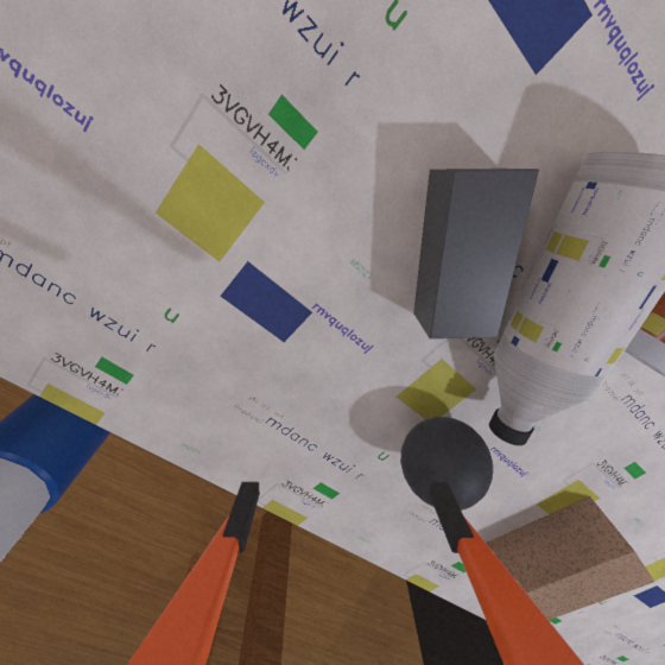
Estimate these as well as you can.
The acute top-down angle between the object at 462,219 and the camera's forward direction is 3°.
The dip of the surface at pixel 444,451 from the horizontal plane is 62°.
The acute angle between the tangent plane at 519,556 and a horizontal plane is 90°.
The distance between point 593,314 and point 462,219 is 9 centimetres.
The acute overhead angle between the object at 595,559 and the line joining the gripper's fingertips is 40°.
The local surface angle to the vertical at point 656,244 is 77°.
